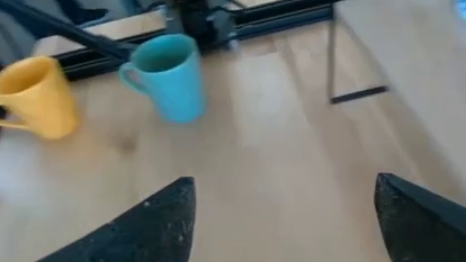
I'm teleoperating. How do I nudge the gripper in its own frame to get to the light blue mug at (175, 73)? 0.104 m left, 0.033 m down and 0.362 m forward
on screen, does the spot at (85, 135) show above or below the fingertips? Above
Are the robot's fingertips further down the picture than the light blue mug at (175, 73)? Yes
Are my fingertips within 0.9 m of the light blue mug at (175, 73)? Yes
